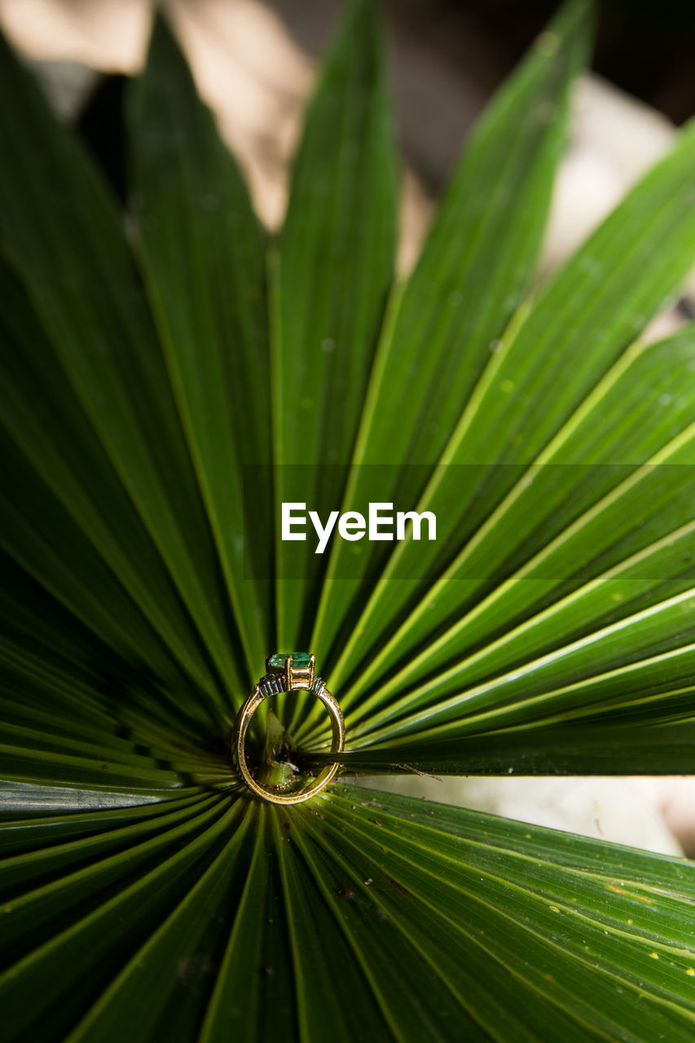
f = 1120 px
What is the depth value of the gold ring near [272, 685]? 0.198 m
What's the distance from my viewpoint to the ring shank near [323, 773]? 0.200 m
What's the distance from my viewpoint to the spot at pixel [54, 735]? 0.194 m
At what distance from the camera does the spot at pixel [456, 470] appear? 0.237 m
how far away is the spot at pixel [173, 307] from the camera in this shot 0.228 m
